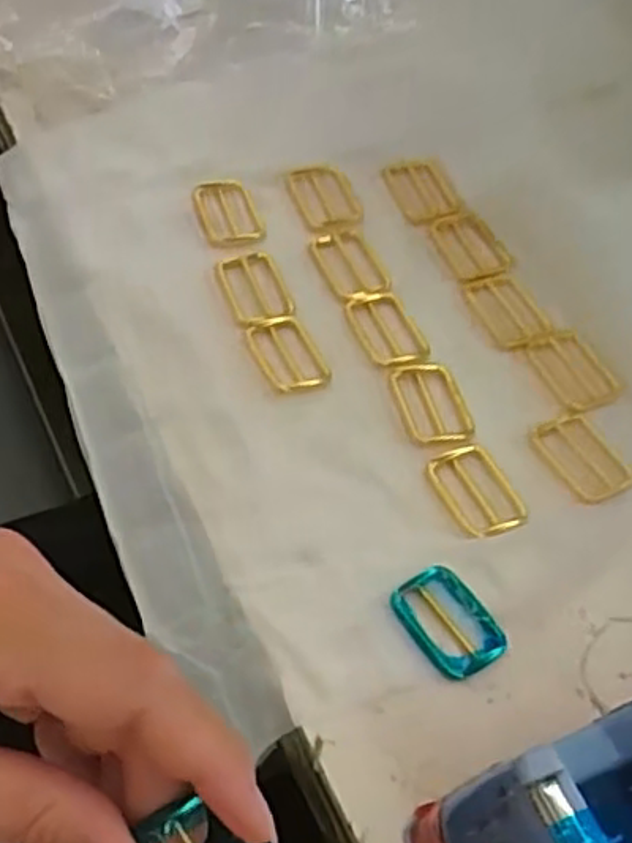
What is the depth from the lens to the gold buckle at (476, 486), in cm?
40.0
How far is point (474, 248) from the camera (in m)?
0.48
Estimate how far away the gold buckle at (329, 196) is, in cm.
49.8
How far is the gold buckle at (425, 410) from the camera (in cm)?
42.4
